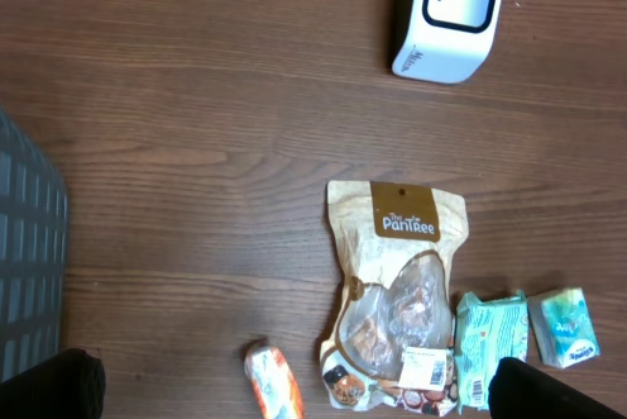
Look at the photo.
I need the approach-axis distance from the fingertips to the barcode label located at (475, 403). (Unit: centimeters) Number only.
22.1
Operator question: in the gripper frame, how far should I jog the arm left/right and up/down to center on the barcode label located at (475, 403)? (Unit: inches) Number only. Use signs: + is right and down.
(+7.2, +10.4)
